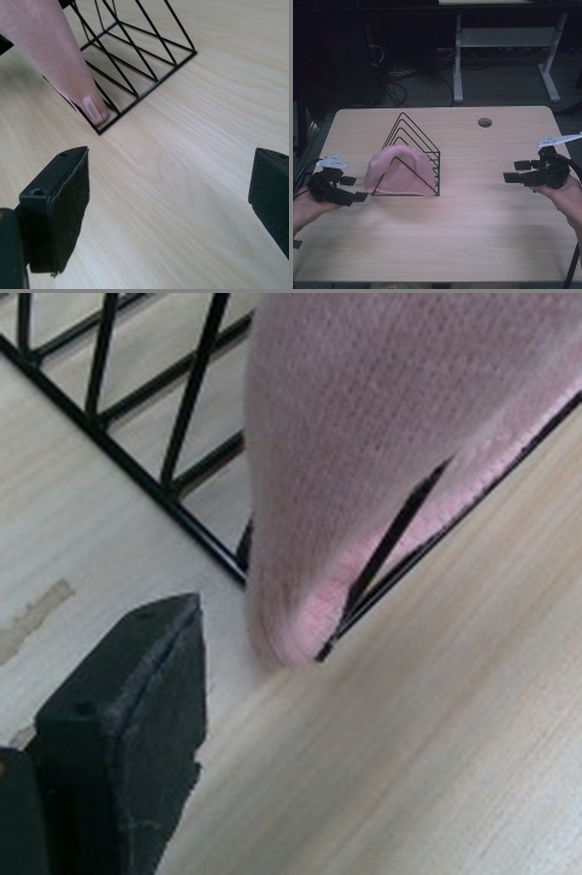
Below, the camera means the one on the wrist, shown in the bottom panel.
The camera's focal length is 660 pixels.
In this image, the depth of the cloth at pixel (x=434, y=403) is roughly 8.6 cm.
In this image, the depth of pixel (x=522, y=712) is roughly 17.3 cm.
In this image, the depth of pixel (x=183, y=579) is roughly 18.5 cm.
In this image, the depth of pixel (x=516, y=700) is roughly 17.4 cm.
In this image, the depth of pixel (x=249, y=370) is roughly 10.6 cm.
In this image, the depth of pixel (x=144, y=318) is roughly 22.0 cm.
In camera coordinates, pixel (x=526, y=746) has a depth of 17.0 cm.
